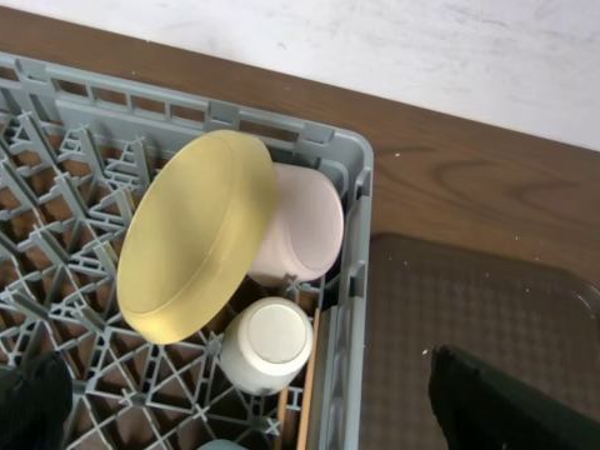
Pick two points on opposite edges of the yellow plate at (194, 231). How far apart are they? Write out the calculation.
Real span: about 16.8 cm
Edges: (143, 337), (245, 134)
Span in the image = sqrt((245 - 143)^2 + (337 - 134)^2) = 227 px
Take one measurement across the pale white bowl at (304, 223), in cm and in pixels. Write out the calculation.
Real span: about 9.7 cm
Edges: (290, 276), (316, 170)
Span in the image = sqrt((316 - 290)^2 + (276 - 170)^2) = 109 px
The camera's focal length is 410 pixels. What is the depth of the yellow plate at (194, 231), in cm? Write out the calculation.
Distance from the camera = focal length * real span / span in the image = 410 * 16.8 / 227 = 30.3 cm
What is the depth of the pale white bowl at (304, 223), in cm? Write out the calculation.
Distance from the camera = focal length * real span / span in the image = 410 * 9.7 / 109 = 36.5 cm
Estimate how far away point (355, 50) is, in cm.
49.8
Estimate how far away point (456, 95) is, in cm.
52.9
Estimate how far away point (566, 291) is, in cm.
46.1
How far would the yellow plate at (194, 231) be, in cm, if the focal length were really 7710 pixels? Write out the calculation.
Distance from the camera = focal length * real span / span in the image = 7710 * 16.8 / 227 = 570.6 cm
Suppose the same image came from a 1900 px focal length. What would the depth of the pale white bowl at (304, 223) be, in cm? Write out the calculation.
Distance from the camera = focal length * real span / span in the image = 1900 * 9.7 / 109 = 169.1 cm
